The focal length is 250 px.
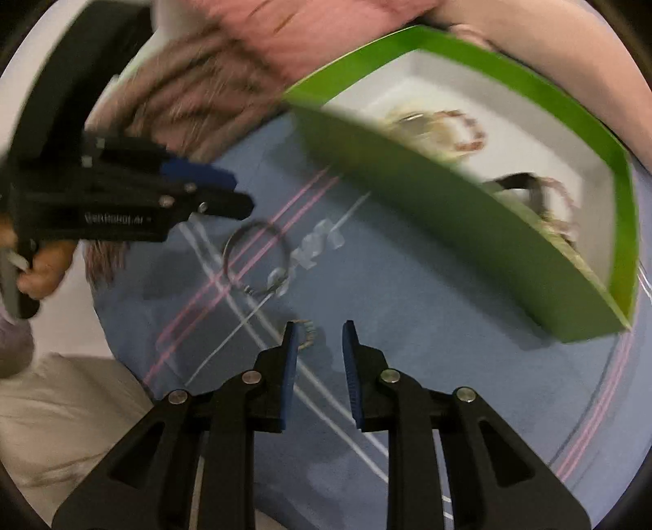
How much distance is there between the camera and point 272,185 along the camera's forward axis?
210 millimetres

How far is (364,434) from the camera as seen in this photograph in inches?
5.37

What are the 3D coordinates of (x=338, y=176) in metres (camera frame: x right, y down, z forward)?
(0.014, -0.074, 0.199)

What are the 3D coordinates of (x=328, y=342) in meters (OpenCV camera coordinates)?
(0.004, 0.051, 0.161)

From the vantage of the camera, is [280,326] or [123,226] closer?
[123,226]

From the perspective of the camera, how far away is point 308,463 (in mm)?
135

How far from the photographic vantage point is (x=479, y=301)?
0.15 m

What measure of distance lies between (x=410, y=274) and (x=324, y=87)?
160 millimetres

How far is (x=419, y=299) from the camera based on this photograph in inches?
6.20

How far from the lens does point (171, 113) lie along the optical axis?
0.649ft

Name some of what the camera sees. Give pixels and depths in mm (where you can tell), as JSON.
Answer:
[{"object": "box", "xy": [448, 228], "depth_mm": 143}, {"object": "small ring", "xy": [309, 335]}, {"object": "pink pillow", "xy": [550, 49]}, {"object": "bangle", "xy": [225, 253]}]

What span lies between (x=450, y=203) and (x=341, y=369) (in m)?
0.12

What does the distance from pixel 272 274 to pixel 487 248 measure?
0.15 m

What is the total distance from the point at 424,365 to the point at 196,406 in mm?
134

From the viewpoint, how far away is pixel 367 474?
12.5 cm

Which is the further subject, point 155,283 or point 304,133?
point 155,283

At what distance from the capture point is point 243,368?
166 mm

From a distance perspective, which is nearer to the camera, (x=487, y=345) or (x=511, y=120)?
(x=487, y=345)
